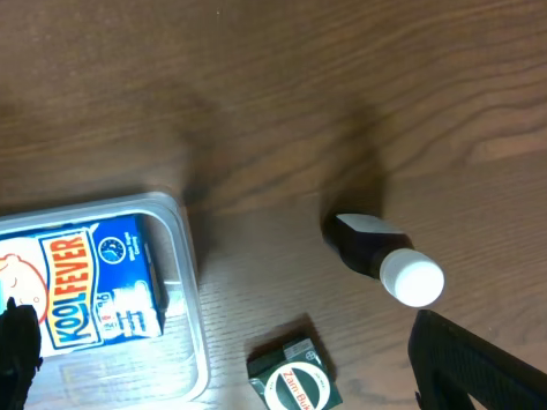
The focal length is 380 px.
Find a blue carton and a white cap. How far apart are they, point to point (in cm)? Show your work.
Blue carton: pixel (72, 269), depth ≈ 29.0 cm
White cap: pixel (410, 275), depth ≈ 21.2 cm
Offset across the image ≈ 22.4 cm
Depth offset = 29.0 - 21.2 = 7.8 cm
Total distance = √(offset across the image² + depth offset²) = √(22.4² + 7.8²) = 23.7 cm
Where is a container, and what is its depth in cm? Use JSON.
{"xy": [143, 373], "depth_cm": 34.4}
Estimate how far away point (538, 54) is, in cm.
29.8
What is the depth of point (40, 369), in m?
0.341
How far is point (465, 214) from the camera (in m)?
0.322
